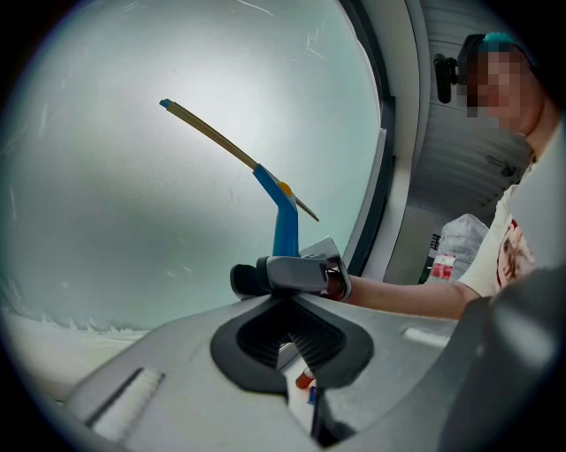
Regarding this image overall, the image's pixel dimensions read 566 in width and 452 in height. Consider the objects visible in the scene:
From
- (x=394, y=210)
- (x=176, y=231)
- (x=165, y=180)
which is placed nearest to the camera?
(x=165, y=180)

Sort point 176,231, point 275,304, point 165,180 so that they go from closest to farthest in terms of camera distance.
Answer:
1. point 275,304
2. point 165,180
3. point 176,231

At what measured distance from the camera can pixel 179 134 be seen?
0.323ft

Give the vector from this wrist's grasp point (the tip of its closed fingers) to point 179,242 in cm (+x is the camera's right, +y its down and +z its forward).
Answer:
(-13.2, -3.6, 2.3)

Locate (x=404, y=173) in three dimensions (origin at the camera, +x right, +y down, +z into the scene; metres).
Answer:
(1.623, -0.733, 1.363)

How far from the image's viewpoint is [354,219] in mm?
732

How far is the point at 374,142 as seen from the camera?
70.9cm

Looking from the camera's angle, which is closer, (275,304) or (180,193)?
(275,304)

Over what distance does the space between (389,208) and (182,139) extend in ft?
6.440

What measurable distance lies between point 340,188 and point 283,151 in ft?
1.012

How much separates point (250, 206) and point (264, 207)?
0.092 feet

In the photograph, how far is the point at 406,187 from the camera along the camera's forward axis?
133.0cm

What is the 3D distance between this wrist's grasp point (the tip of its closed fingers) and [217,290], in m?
0.151

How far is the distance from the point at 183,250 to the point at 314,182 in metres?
0.288

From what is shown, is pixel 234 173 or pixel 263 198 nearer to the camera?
pixel 234 173

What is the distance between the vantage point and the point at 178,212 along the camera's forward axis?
0.124m

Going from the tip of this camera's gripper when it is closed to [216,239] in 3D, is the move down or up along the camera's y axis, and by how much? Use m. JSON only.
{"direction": "up", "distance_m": 0.036}

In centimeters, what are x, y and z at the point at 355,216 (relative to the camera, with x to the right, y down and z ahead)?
(41.6, -6.3, 73.0)

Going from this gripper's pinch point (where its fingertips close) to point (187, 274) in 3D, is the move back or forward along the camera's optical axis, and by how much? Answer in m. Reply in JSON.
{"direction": "forward", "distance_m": 0.039}

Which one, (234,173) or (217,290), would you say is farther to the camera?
(217,290)

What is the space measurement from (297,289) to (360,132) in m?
0.674

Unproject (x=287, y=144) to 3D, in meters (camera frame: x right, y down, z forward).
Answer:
(0.005, -0.145, 0.208)

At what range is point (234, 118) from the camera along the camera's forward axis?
13.2 centimetres

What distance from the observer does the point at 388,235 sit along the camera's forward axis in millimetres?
1382

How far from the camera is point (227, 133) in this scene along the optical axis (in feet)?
0.439

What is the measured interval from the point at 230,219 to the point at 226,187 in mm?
44

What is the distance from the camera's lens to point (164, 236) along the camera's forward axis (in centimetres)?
11.8
